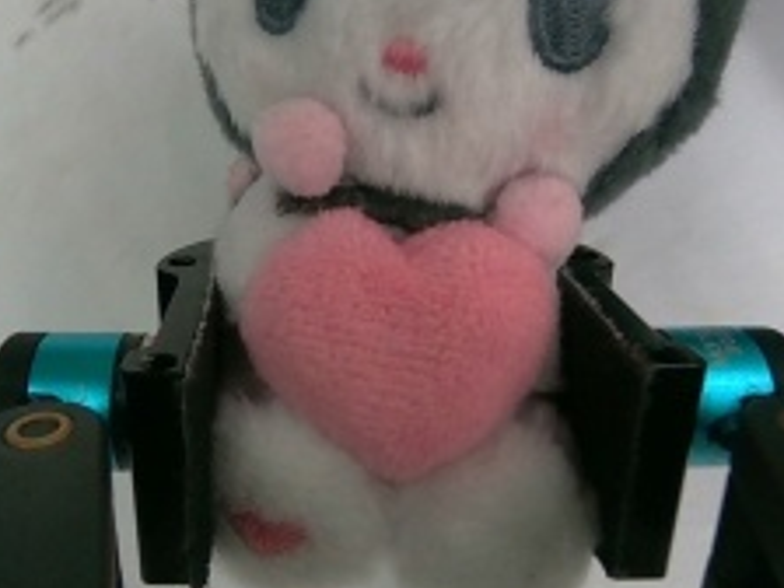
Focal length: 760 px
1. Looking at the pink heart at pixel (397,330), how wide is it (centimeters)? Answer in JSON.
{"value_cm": 2.3}
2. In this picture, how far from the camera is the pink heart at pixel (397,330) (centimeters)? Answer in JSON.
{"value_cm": 5.7}
